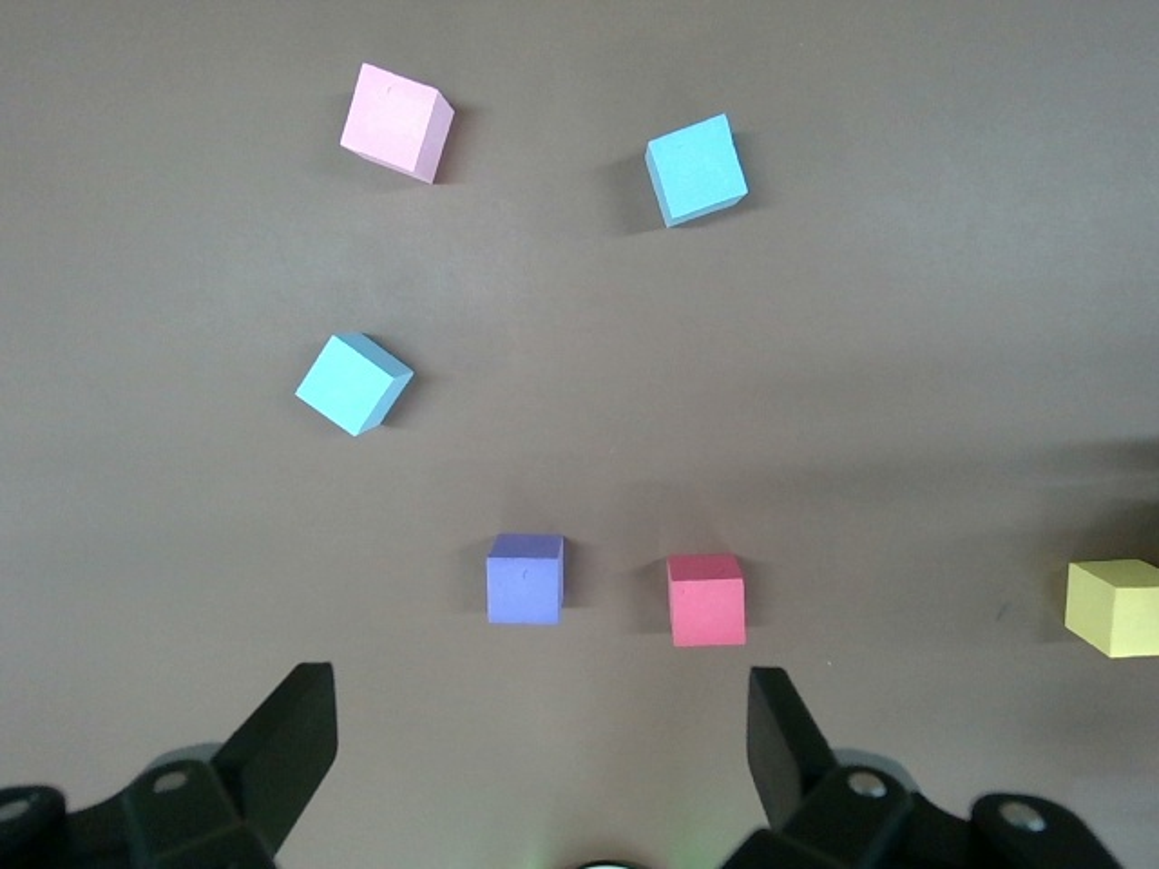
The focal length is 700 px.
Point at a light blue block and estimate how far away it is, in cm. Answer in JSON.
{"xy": [352, 384], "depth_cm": 56.5}
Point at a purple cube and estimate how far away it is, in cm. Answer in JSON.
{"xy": [526, 562], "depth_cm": 58.9}
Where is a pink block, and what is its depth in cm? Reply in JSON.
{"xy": [401, 118], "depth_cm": 52.6}
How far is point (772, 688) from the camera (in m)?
0.139
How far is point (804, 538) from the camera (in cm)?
63.4
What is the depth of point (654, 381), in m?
0.613
